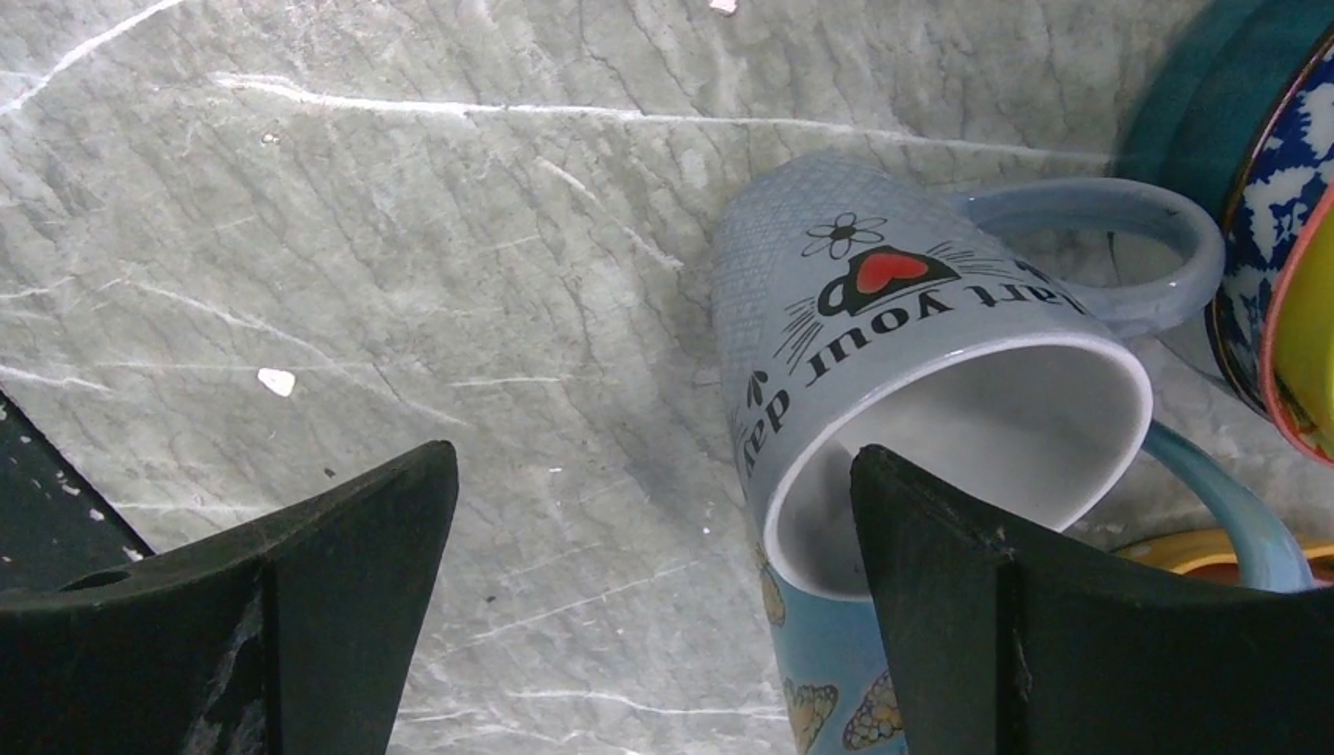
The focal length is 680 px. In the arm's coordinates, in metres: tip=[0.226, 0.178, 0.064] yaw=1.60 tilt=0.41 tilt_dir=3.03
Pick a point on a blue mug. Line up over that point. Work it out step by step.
Blue mug: pixel (840, 699)
Going straight down, the gripper lands at: (648, 350)
Gap right in the picture: about 0.041 m
Gap up in the picture: about -0.052 m
Picture right, in the arm's axes = (cos(yaw), sin(yaw)) = (cos(1.60), sin(1.60)) = (-0.029, 1.000)
Picture up, in the arm's axes = (-sin(yaw), cos(yaw)) = (-1.000, -0.029)
Move = gap right * picture right + gap up * picture up = 0.041 * (-0.029, 1.000) + (-0.052) * (-1.000, -0.029) = (0.051, 0.043) m
Goal = tip + move = (0.226, 0.178) + (0.051, 0.043) = (0.277, 0.221) m
Distance to move = sqrt(0.051^2 + 0.043^2) = 0.067 m
Lined up before the move (within 0.02 m)? 0.067 >= 0.02, so no
